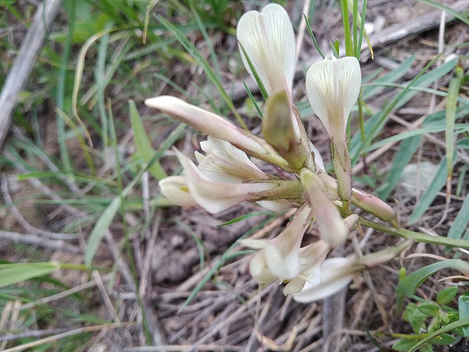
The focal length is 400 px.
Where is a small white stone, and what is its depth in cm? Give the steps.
Position in the image: (412, 176)
Edge pixels: (399, 190), (435, 164)
Size in pixels = sqrt((435 - 399)^2 + (190 - 164)^2) = 44 px
Actual size: about 1.1 cm
Depth = focal length * actual size / size in pixels = 400 * 1.1 / 44 = 10.0 cm
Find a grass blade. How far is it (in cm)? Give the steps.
Position in the image: (451, 124)
Edge pixels: (446, 202), (457, 66)
Size in pixels = sqrt((457 - 446)^2 + (202 - 66)^2) = 136 px
Actual size: about 2.6 cm
Depth = focal length * actual size / size in pixels = 400 * 2.6 / 136 = 7.6 cm
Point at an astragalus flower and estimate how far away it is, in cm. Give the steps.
Position in the image: (216, 127)
Edge pixels: (149, 98), (287, 162)
Size in pixels = sqrt((287 - 149)^2 + (162 - 98)^2) = 152 px
Actual size: about 2.5 cm
Depth = focal length * actual size / size in pixels = 400 * 2.5 / 152 = 6.6 cm
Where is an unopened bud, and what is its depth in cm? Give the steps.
Position in the image: (282, 131)
Edge pixels: (272, 96), (295, 169)
Size in pixels = sqrt((295 - 272)^2 + (169 - 96)^2) = 77 px
Actual size: about 1.1 cm
Depth = focal length * actual size / size in pixels = 400 * 1.1 / 77 = 5.7 cm
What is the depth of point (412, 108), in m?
0.11
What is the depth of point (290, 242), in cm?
6.4
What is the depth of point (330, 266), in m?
0.09
